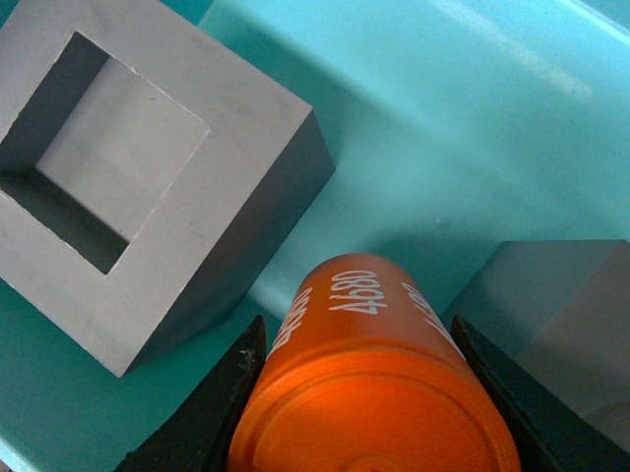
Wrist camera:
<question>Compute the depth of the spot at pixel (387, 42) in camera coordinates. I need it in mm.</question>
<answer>approx. 177mm</answer>
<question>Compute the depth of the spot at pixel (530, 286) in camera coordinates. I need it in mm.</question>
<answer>approx. 116mm</answer>
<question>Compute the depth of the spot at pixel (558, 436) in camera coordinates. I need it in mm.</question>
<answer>approx. 62mm</answer>
